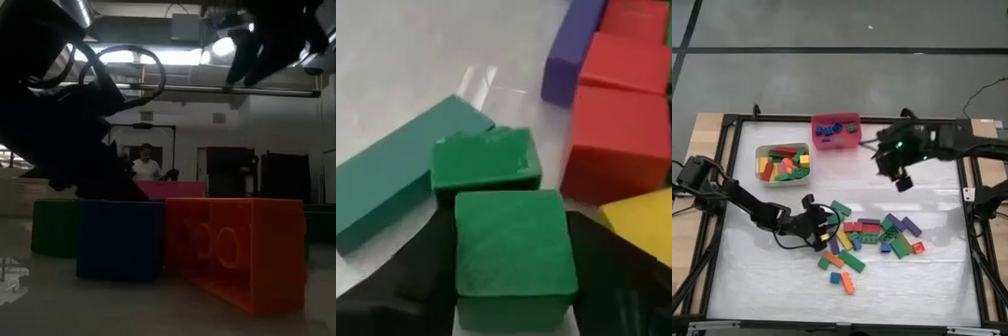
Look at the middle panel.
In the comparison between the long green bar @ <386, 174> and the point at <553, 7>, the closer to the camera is the long green bar @ <386, 174>.
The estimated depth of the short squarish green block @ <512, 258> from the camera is 0.092 meters.
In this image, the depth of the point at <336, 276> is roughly 0.120 meters.
